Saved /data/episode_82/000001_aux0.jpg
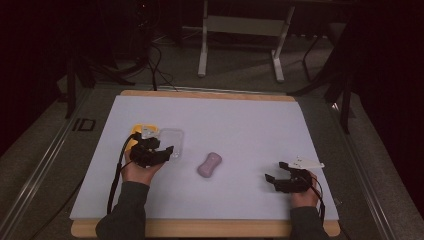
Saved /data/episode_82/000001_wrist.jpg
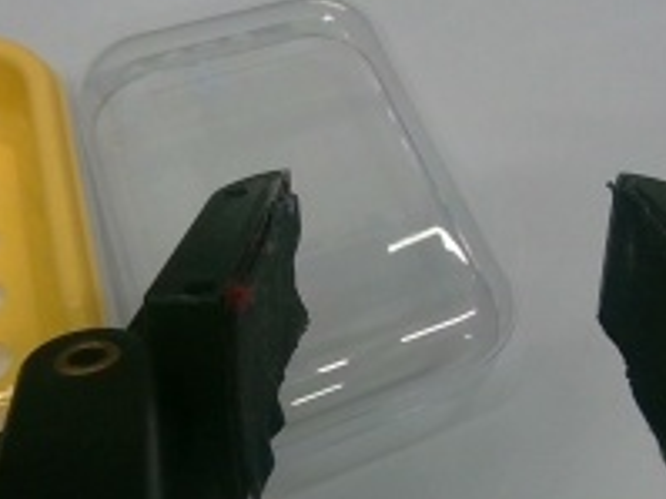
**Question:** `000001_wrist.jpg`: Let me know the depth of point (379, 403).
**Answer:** 19.2 cm

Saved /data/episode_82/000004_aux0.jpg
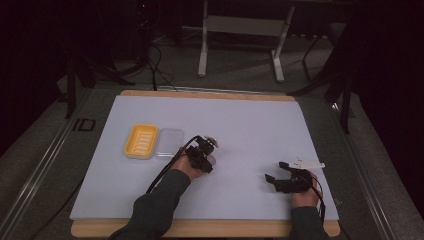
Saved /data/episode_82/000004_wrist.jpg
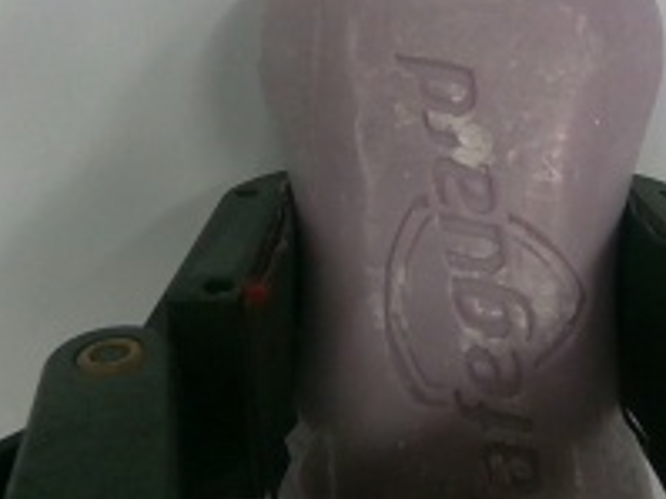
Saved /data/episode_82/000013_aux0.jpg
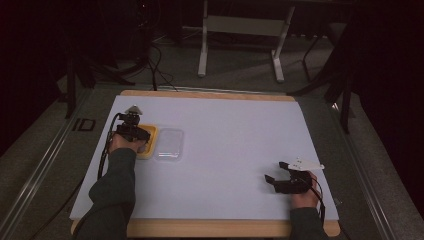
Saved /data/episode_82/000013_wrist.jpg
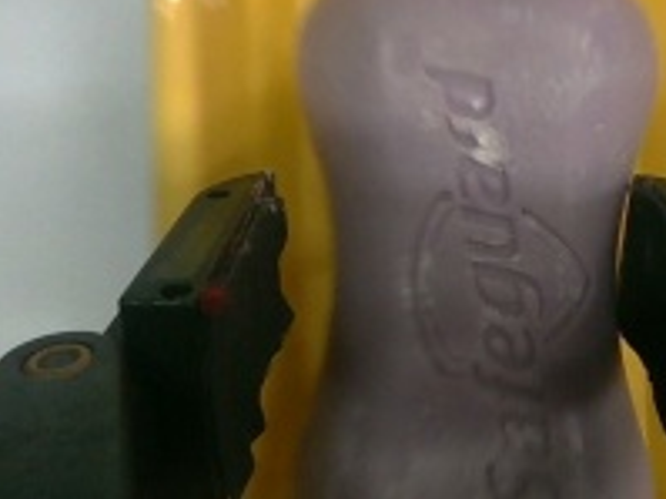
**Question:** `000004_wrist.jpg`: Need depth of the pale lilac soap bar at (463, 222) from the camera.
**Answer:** 7.3 cm

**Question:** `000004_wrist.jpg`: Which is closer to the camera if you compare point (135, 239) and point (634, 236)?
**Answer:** Point (634, 236)

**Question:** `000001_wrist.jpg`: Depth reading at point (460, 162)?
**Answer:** 22.6 cm

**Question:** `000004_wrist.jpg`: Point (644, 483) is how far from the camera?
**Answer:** 8.3 cm

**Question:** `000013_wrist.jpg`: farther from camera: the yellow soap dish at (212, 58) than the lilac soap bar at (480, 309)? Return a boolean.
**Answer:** True

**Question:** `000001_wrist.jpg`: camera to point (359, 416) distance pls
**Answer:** 19.1 cm

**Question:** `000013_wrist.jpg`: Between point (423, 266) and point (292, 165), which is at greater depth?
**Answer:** Point (292, 165)

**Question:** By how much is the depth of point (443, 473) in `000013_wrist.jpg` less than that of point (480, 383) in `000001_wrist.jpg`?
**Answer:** 11.6 cm

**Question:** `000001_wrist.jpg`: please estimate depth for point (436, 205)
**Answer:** 21.9 cm

